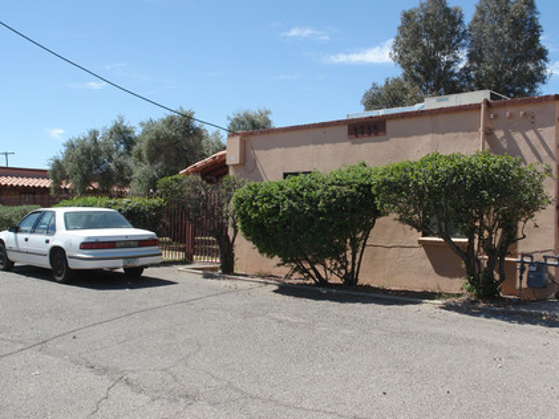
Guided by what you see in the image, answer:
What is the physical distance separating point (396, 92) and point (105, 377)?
2749 cm

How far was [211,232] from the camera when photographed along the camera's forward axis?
527 inches

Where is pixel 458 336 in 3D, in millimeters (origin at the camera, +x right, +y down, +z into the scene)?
(2304, 1627, 7250)

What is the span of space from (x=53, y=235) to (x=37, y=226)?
947mm

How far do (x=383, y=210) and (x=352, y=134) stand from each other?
3.27m

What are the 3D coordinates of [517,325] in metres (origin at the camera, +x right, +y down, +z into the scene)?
(3.36, 1.64, 7.92)

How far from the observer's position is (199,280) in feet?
41.7

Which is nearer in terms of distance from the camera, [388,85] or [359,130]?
[359,130]

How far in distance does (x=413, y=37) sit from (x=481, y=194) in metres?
23.4

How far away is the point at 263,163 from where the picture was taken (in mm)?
14492

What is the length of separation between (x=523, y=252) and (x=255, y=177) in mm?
7021

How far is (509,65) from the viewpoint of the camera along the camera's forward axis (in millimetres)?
27649

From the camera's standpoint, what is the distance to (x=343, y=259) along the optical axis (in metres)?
11.3

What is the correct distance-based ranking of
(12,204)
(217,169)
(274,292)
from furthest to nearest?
(12,204)
(217,169)
(274,292)

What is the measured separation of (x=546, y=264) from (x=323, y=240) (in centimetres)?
384

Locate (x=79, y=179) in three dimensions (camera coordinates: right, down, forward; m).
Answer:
(-9.58, -1.45, 27.97)

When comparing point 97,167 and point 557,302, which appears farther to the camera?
point 97,167

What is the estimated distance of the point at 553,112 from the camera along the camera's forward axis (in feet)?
31.9

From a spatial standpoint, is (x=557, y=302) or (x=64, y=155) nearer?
(x=557, y=302)

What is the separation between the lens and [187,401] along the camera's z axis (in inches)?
197

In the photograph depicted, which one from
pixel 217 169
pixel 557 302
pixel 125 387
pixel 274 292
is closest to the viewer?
pixel 125 387

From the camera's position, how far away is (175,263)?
1594 centimetres

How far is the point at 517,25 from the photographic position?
1079 inches
